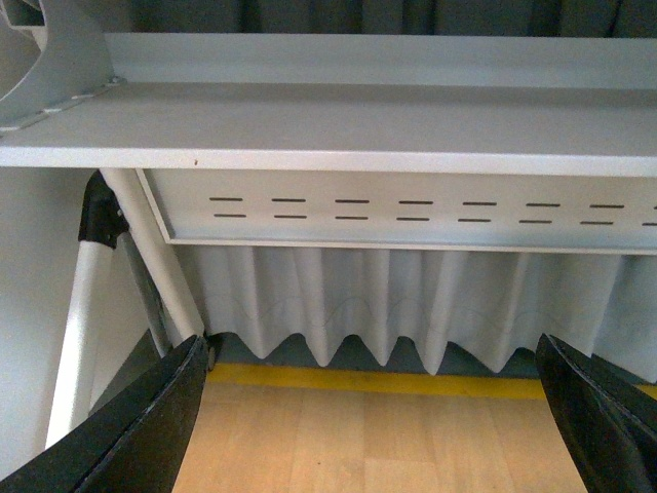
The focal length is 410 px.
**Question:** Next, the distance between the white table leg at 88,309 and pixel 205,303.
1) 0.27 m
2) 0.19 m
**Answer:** 1

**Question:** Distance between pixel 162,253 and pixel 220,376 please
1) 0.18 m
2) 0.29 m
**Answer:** 2

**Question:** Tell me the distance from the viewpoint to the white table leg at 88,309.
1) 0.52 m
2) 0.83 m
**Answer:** 1

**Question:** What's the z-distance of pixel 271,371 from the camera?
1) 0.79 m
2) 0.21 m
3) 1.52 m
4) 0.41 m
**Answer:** 1

